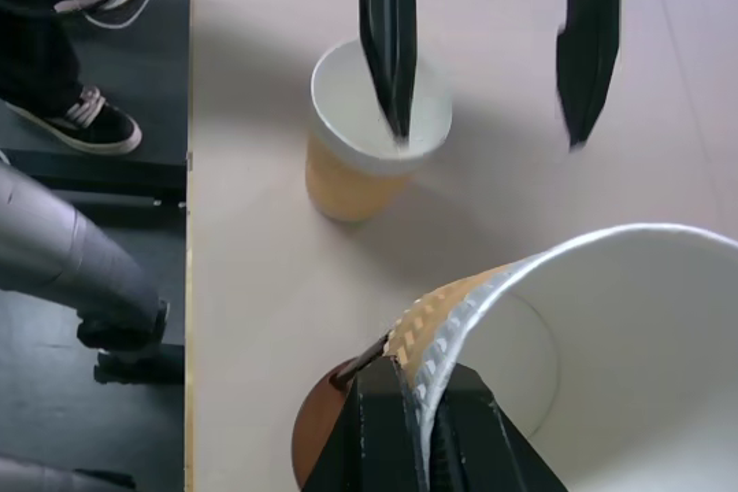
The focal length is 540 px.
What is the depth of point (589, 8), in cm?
20.0
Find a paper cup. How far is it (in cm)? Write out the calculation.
Position in the image: (359, 166)
Opposite edges: (309, 128), (445, 136)
Apparent size = √((445 - 309)² + (136 - 128)²) = 136 px
Physical size ≈ 6.6 cm
Distance = focal length · physical size / apparent size = 540 · 6.6 / 136 = 26.2 cm
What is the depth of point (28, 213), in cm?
40.9
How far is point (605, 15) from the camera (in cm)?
19.5
